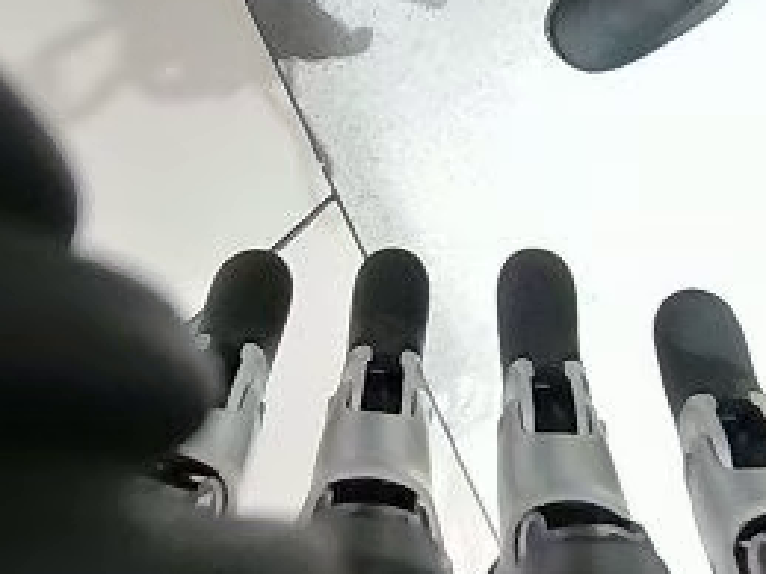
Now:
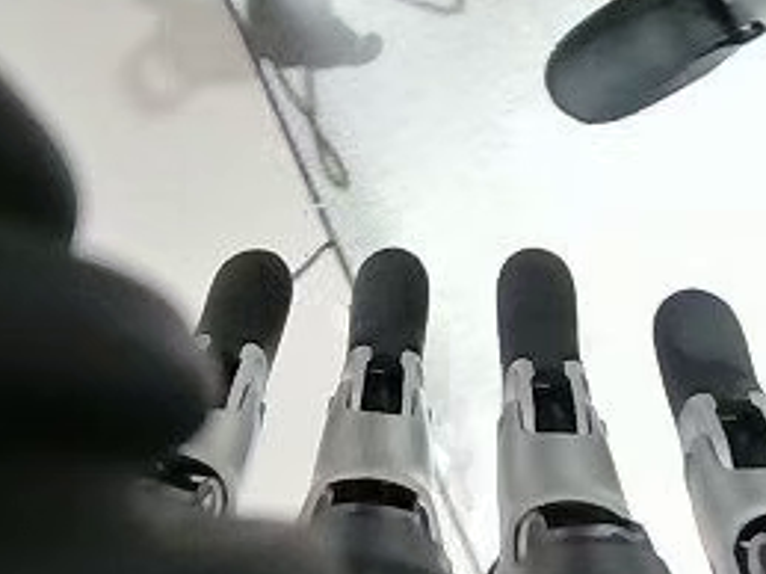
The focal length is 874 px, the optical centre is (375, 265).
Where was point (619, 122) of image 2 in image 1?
[622, 70]
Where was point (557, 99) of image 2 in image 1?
[558, 47]
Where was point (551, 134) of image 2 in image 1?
[553, 85]
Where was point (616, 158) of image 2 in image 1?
[619, 109]
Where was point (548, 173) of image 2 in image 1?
[552, 123]
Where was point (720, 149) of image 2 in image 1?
[724, 93]
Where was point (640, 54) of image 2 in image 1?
out of view
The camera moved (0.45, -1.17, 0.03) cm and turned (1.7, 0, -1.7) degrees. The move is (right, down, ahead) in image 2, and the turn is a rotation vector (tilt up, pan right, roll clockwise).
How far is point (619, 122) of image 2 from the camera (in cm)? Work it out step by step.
In image 1: (622, 70)
Lens distortion: small
Without the rotation = (622, 70) rotated by (-1.7, 0, 1.7) degrees = (626, 104)
Disparity in y = 104 - 122 = -18 px
Pixels from centre = 104 - 265 = -161 px
Depth = (focal length * move down - pixels from centre * move ahead) / disparity = (874 * (-1.17) - (-161) * 0.03) / (-18) = (-1022.58 - (-4.83)) / (-18) = -1017.75 / (-18) = 56.5 cm
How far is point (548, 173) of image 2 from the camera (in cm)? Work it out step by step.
In image 1: (552, 123)
Lens distortion: small
Without the rotation = (552, 123) rotated by (-1.7, 0, 1.7) degrees = (555, 155)
Disparity in y = 155 - 173 = -18 px
Pixels from centre = 155 - 265 = -110 px
Depth = (focal length * move down - pixels from centre * move ahead) / disparity = (874 * (-1.17) - (-110) * 0.03) / (-18) = (-1022.58 - (-3.3)) / (-18) = -1019.28 / (-18) = 56.6 cm
